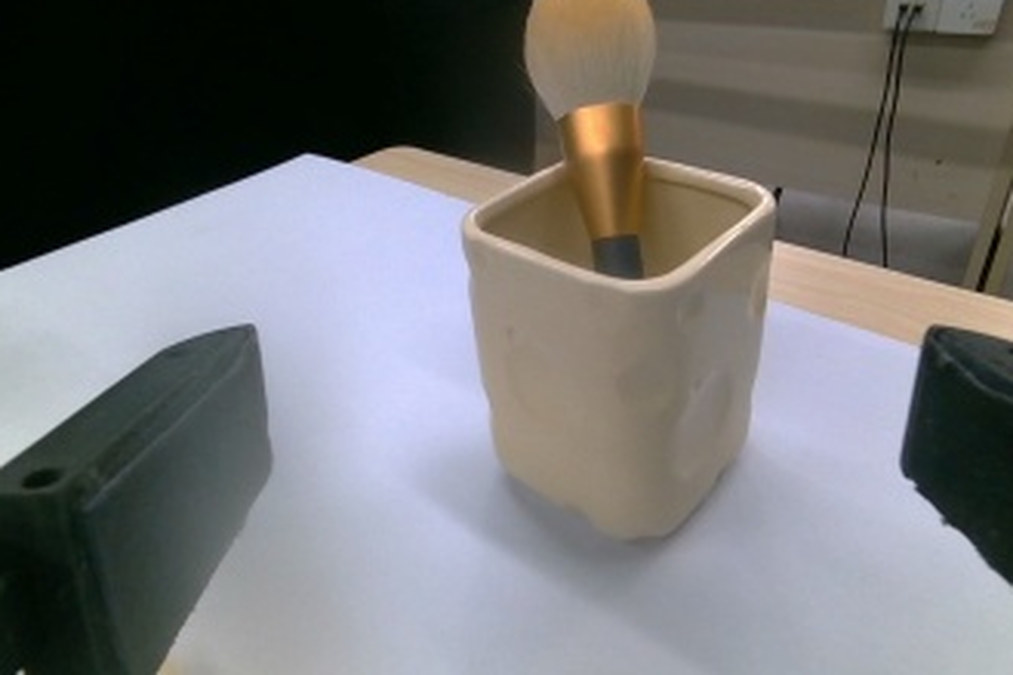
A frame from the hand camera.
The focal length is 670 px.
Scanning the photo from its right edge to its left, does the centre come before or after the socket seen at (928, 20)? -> After
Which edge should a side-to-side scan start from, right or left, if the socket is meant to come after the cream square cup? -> Left
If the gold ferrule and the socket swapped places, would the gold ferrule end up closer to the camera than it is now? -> No
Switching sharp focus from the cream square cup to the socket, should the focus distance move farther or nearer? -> Farther
